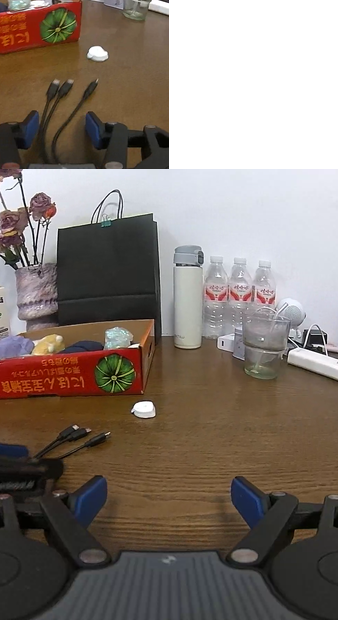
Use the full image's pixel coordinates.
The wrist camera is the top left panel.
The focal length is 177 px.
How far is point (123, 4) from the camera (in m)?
0.408
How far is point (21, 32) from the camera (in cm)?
24.8
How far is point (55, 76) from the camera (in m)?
0.226
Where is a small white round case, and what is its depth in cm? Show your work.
Location: (97, 54)
Endpoints: (88, 50), (108, 58)
Span in pixels = √((108 - 88)² + (58 - 50)²) = 22 px
True span ≈ 3.1 cm
Depth = focal length · true span / span in pixels = 177 · 3.1 / 22 = 24.9 cm
